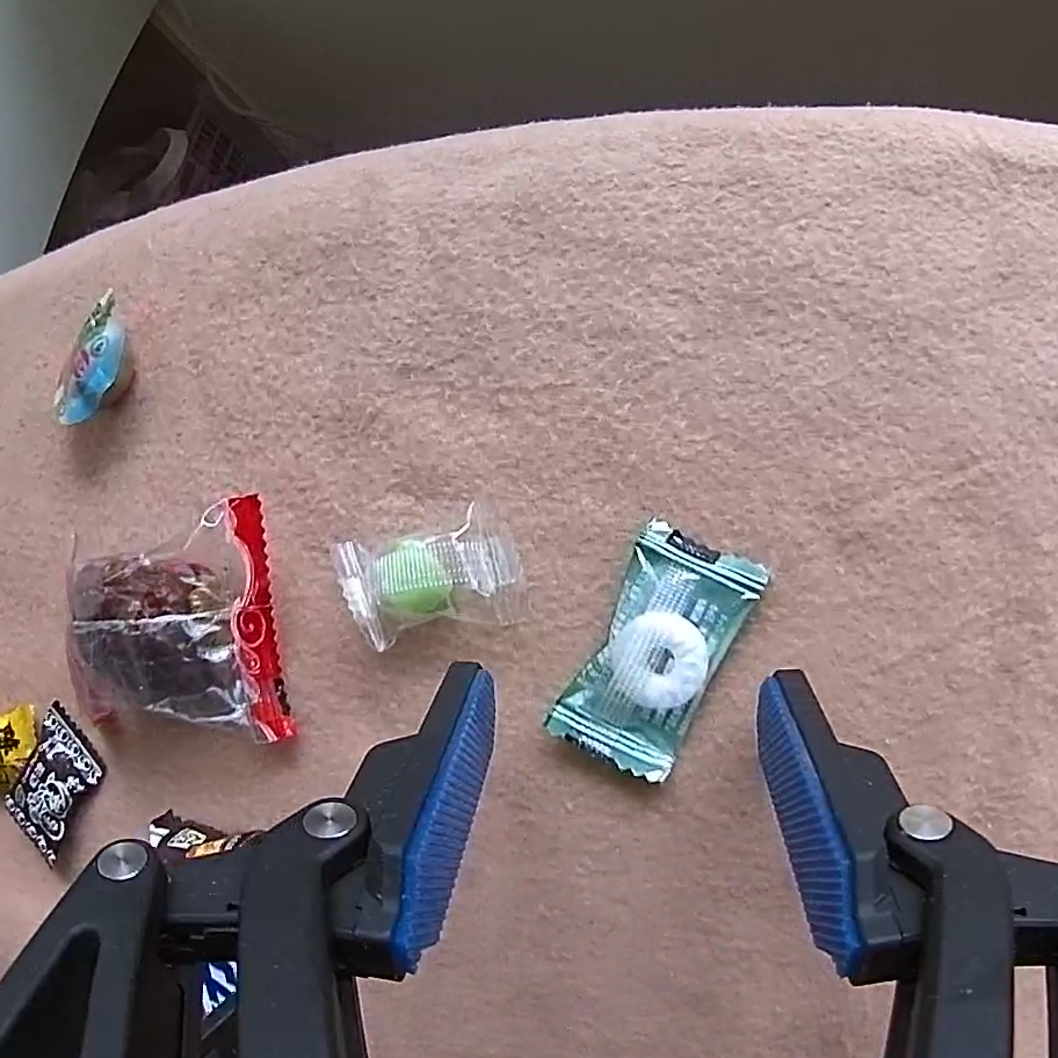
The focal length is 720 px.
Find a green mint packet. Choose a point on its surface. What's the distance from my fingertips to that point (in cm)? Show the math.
Where the fingertips would meet: at (625, 701), depth ≈ 12.9 cm
Green mint packet: at (682, 604), depth ≈ 13.3 cm
Ahead = object depth - fingertip depth = 13.3 - 12.9 = 0.4 cm
Right of the fingertips ≈ 1.1 cm
Down from the fingertips ≈ -1.8 cm
Total distance = √(ahead² + right² + down²) = √(0.4² + 1.1² + (-1.8)²) = 2.1 cm
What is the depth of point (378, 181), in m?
0.171
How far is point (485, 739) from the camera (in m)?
0.115
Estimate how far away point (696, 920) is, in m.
0.127
